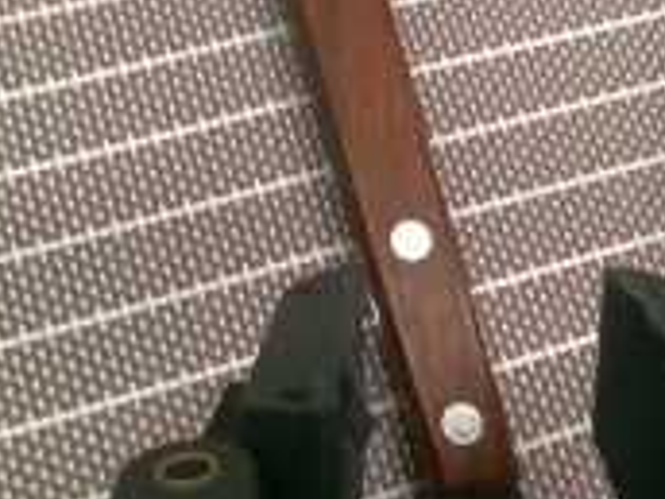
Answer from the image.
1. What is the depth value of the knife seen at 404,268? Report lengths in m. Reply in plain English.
The distance from the camera to the knife seen at 404,268 is 0.121 m.
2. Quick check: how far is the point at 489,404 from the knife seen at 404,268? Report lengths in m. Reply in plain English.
The estimated distance from the knife seen at 404,268 to the point at 489,404 is 0.023 m.
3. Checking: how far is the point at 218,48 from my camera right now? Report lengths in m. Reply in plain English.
In camera coordinates, the point at 218,48 has a depth of 0.141 m.
